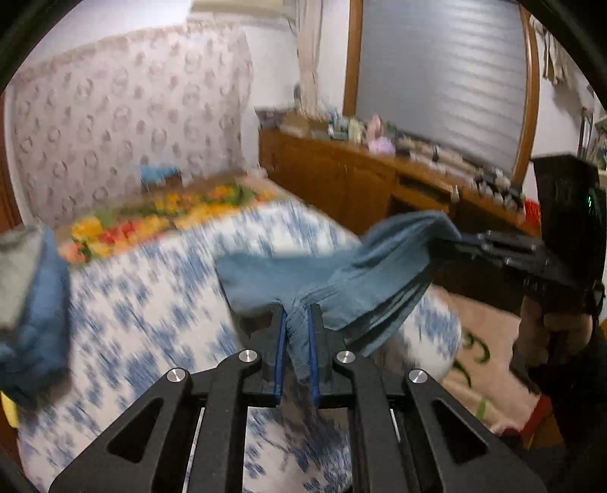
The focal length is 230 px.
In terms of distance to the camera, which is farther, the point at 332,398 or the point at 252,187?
the point at 252,187

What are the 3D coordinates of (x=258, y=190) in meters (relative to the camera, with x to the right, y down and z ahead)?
(-0.235, -0.388, 1.351)

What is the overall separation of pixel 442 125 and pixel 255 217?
5.023 feet

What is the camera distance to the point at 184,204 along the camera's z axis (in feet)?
3.75

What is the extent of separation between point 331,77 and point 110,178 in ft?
6.86

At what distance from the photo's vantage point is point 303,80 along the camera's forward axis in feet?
5.65

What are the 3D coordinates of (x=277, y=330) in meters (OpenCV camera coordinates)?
(-0.009, 0.031, 0.095)

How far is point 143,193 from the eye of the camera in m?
1.62

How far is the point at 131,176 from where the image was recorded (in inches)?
59.82

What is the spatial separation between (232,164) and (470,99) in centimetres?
206.5

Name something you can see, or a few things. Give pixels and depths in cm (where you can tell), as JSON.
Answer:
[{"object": "wooden cabinet", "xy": [360, 182], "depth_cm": 143.2}, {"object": "teal-blue pants", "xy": [364, 281]}, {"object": "blue-flowered bed cover", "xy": [144, 303], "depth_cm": 28.6}]

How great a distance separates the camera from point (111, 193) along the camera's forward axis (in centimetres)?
146.0

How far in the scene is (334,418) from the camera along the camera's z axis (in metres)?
0.19

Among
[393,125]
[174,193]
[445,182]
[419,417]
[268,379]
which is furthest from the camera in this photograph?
[393,125]

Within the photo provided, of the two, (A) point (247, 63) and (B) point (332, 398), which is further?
(A) point (247, 63)

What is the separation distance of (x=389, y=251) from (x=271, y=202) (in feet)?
3.63

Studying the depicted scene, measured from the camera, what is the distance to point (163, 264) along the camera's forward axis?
0.36 meters

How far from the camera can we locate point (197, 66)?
4.427ft
